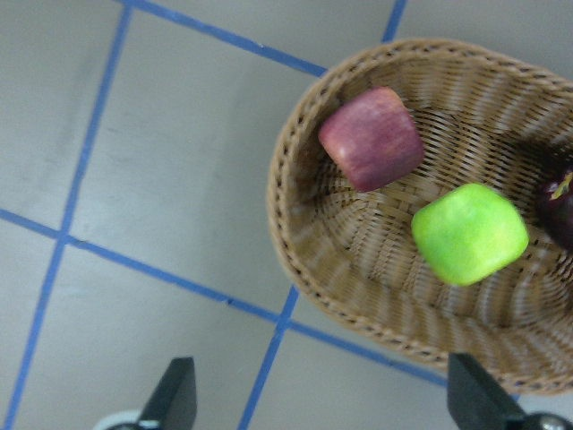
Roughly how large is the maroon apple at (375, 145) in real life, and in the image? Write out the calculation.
Actual span ≈ 6.8 cm
Opposite edges: (349, 102), (396, 178)
Span in pixels = sqrt((396 - 349)^2 + (178 - 102)^2) = 89 px
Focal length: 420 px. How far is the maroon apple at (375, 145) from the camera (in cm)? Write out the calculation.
Distance = focal length * actual span / span in pixels = 420 * 6.8 / 89 = 32.1 cm
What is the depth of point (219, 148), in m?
0.40
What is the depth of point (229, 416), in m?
0.43
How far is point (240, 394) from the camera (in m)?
0.42
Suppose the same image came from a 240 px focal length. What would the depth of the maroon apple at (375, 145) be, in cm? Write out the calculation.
Distance = focal length * actual span / span in pixels = 240 * 6.8 / 89 = 18.3 cm
